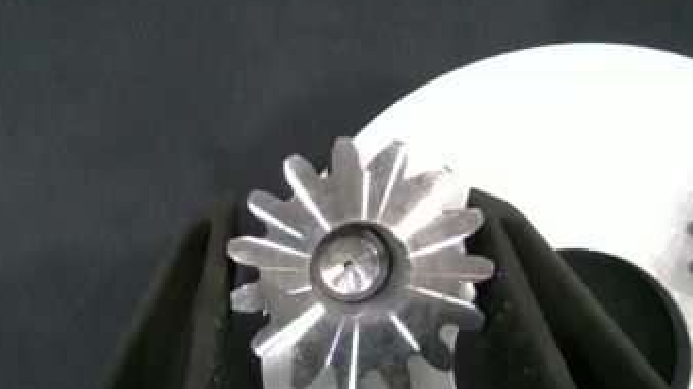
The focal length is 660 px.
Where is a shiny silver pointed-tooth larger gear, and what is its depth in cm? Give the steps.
Position in the image: (367, 271)
Endpoints: (351, 140), (369, 372)
Apparent span = sqrt((369 - 351)**2 + (372 - 140)**2) = 233 px
Actual span ~ 3.6 cm
Distance = focal length * actual span / apparent span = 660 * 3.6 / 233 = 10.2 cm
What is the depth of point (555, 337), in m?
0.093
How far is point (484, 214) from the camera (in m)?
0.110
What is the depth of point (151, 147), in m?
0.159
